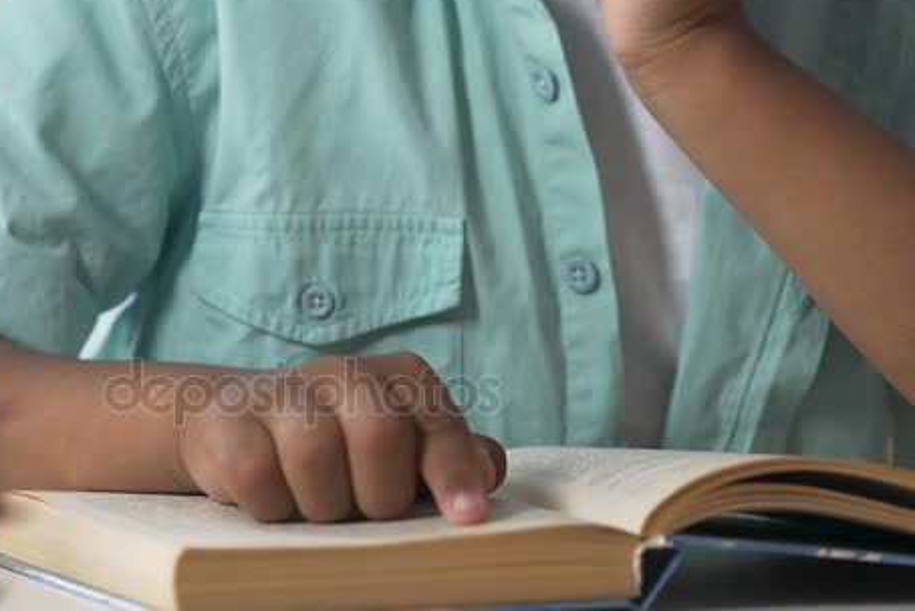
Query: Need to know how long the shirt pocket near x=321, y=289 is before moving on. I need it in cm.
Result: 9.0cm.
